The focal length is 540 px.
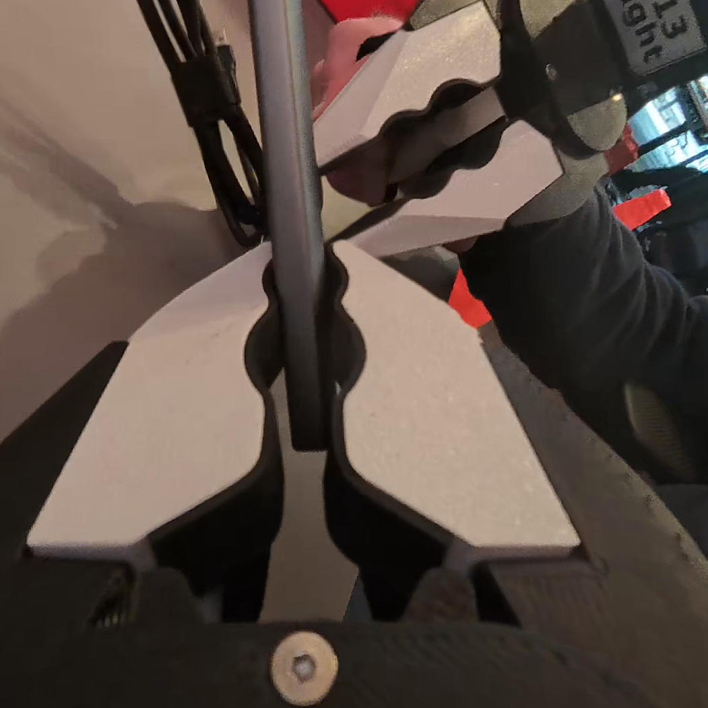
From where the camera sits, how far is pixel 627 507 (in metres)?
0.073

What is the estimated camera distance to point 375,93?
0.482ft

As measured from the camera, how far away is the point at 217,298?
0.102m

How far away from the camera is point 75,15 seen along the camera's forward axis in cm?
22.3

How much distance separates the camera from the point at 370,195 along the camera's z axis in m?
0.238

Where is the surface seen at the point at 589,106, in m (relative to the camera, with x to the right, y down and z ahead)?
(0.088, -0.096, 0.203)

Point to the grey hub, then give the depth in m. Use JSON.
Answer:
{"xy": [276, 79], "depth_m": 0.094}

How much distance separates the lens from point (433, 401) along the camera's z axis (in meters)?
0.085

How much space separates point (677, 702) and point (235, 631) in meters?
0.041

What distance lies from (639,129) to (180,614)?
5.729 metres

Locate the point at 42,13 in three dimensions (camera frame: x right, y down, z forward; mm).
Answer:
(-138, -152, 211)

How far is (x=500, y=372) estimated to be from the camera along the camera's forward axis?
3.57 inches

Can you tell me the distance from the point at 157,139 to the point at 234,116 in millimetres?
88

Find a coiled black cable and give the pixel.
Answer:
(192, 79)

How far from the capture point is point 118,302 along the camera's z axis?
0.200 metres

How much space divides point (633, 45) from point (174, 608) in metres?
0.242
